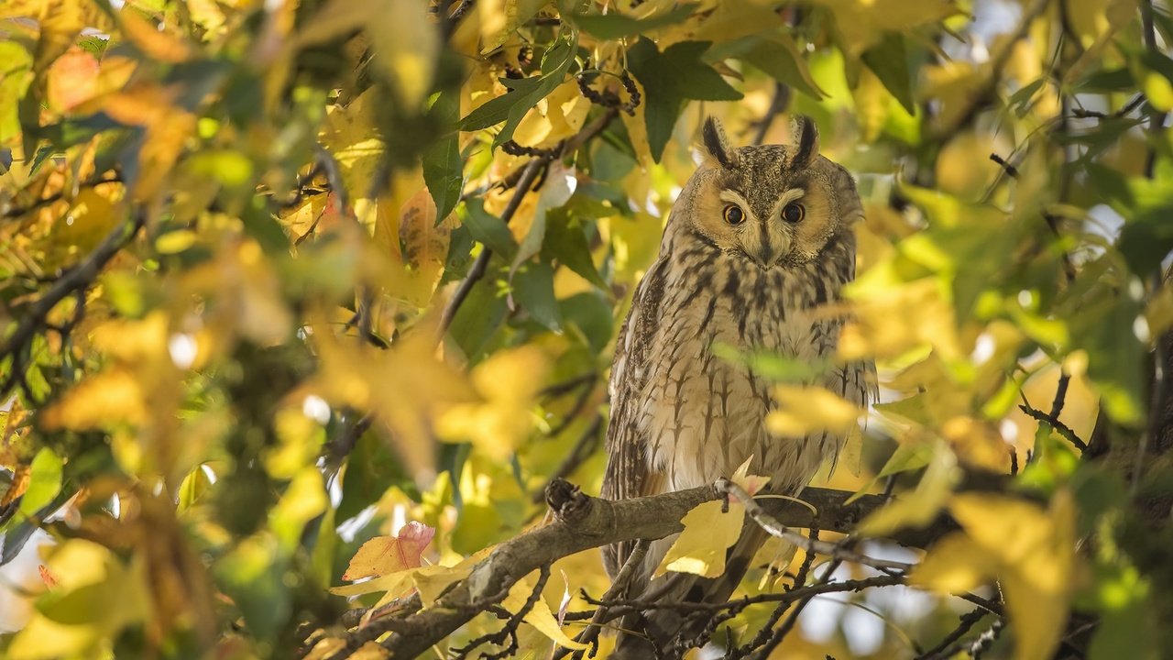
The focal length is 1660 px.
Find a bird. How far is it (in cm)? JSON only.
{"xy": [746, 304], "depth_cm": 93.0}
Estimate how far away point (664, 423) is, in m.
0.938
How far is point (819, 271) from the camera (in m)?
0.959
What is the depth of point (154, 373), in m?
0.512
